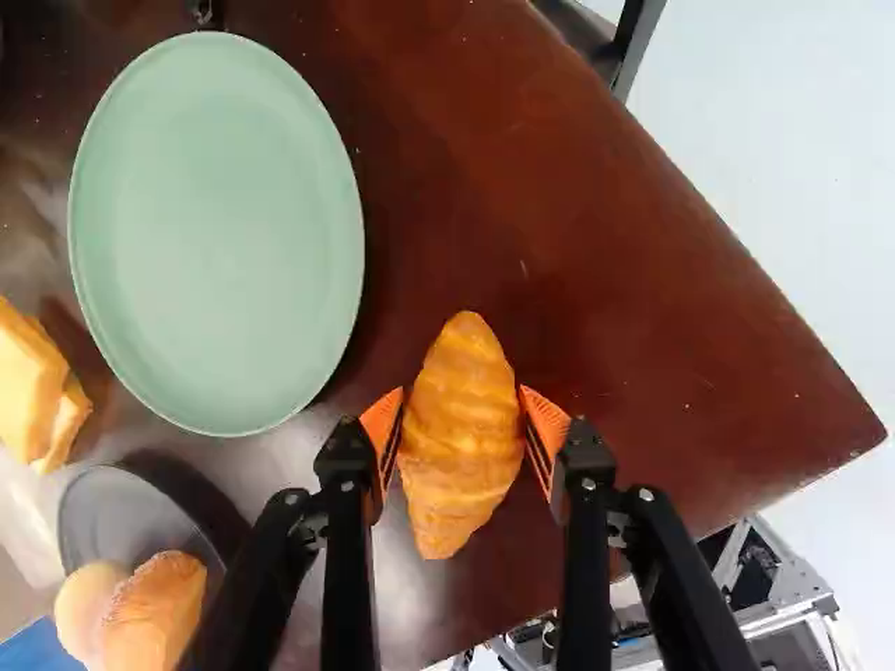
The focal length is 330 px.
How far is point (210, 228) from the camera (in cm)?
22.3
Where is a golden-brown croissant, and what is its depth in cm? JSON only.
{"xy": [460, 445], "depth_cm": 15.7}
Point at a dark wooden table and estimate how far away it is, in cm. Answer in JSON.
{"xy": [628, 285], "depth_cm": 17.0}
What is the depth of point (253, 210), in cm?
21.1
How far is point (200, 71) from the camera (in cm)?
19.9
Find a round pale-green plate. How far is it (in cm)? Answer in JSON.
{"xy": [218, 232], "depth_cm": 22.2}
